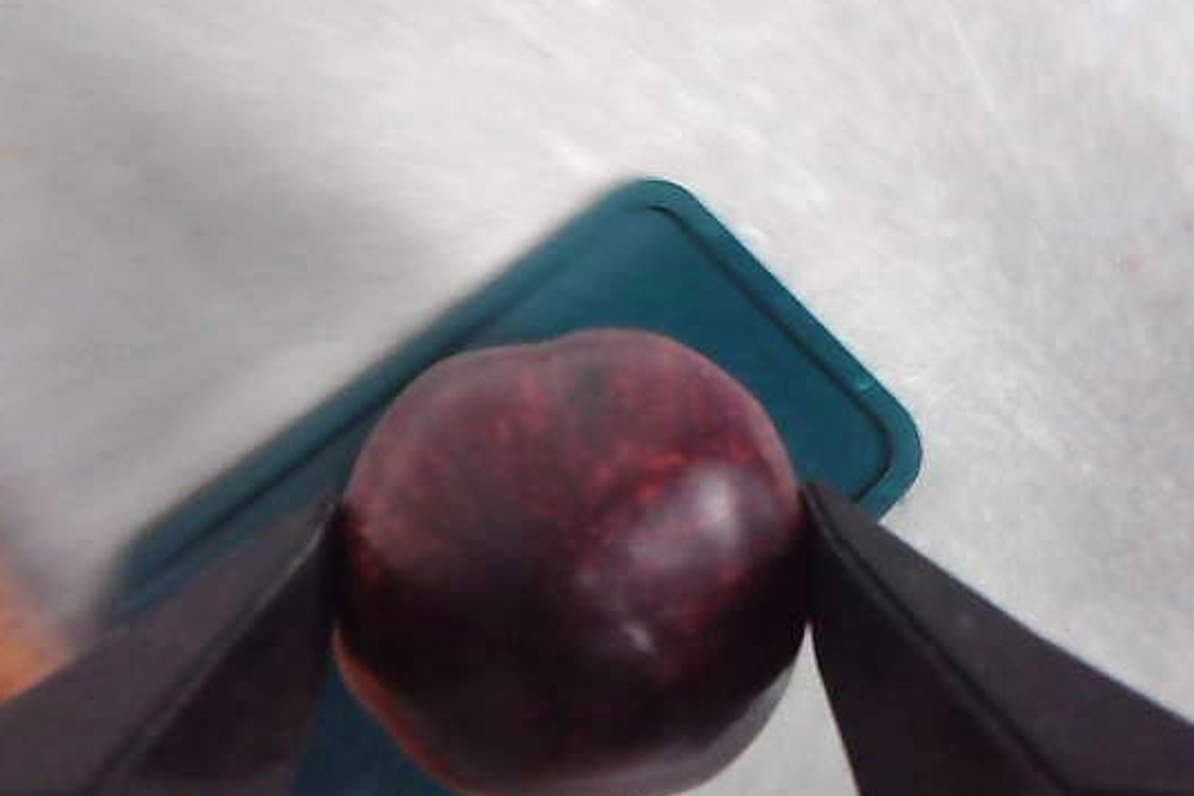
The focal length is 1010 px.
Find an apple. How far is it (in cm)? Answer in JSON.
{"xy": [573, 516], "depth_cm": 10.8}
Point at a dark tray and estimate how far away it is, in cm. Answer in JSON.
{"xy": [649, 261], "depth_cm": 41.0}
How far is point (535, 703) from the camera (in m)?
0.105
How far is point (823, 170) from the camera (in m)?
0.441
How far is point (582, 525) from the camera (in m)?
0.107
